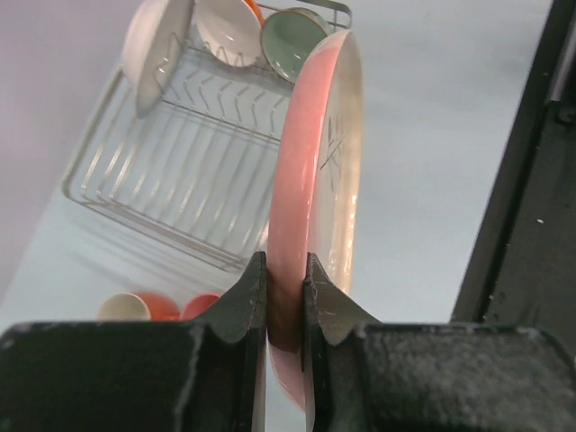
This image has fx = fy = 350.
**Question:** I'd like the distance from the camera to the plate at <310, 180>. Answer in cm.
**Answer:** 11.4 cm or so.

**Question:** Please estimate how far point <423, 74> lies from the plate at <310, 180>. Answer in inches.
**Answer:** 21.2 in or so.

